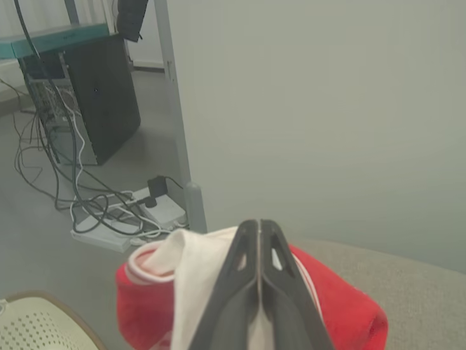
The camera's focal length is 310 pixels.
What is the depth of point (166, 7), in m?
0.53
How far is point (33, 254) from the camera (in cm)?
91.5
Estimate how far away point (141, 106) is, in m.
2.09
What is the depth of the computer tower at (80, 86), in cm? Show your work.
Actual span: about 47.2 cm
Endpoints: (70, 45), (100, 164)
Apparent span = sqrt((100 - 70)^2 + (164 - 45)^2) = 123 px
Depth = focal length * actual span / apparent span = 310 * 47.2 / 123 = 119.0 cm
